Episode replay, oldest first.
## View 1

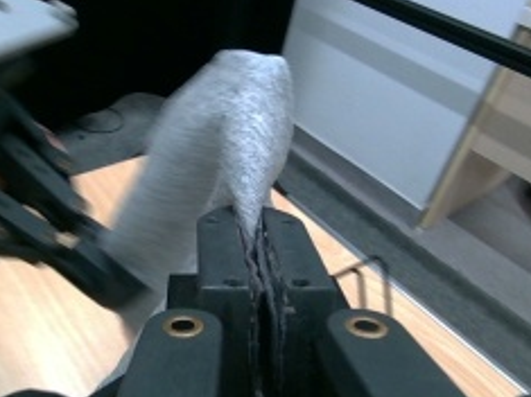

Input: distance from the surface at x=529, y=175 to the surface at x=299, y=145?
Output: Approximately 0.80 m.
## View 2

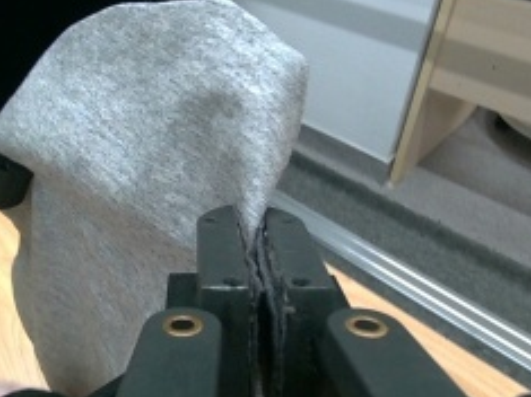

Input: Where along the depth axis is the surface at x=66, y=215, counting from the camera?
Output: About 0.17 m.
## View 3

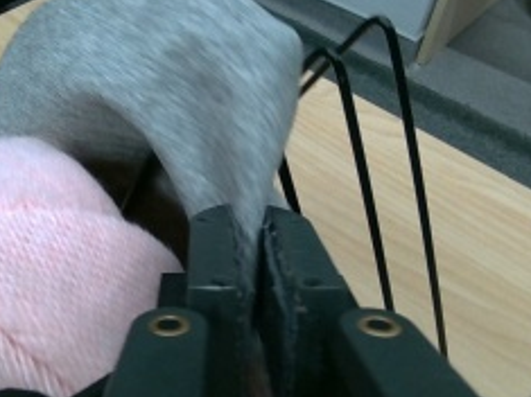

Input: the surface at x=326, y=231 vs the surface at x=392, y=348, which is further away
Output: The surface at x=326, y=231, by depth.
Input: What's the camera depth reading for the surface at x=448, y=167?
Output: 0.37 m.
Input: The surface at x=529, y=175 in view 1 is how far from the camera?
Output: It's about 1.41 m away.
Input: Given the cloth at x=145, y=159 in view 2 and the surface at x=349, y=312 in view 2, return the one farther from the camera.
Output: The cloth at x=145, y=159 in view 2 is further.
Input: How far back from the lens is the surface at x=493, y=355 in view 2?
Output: It's 1.10 m away.
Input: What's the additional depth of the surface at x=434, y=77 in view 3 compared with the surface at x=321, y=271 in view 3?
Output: Around 1.32 m deeper.
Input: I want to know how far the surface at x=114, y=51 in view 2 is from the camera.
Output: It's about 0.16 m away.
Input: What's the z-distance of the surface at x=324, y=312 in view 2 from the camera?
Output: It's about 0.08 m away.
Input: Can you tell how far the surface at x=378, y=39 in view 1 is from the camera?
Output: Depth: 1.58 m.
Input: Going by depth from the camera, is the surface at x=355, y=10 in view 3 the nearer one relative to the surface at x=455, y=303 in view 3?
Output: Nope
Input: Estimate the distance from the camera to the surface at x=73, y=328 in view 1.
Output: The surface at x=73, y=328 in view 1 sits about 0.47 m away.
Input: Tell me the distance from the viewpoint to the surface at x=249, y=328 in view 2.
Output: About 0.08 m from the camera.
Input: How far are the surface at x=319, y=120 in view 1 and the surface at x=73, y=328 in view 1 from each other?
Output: 1.50 m or so.
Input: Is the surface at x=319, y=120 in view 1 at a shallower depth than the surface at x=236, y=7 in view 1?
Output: Nope
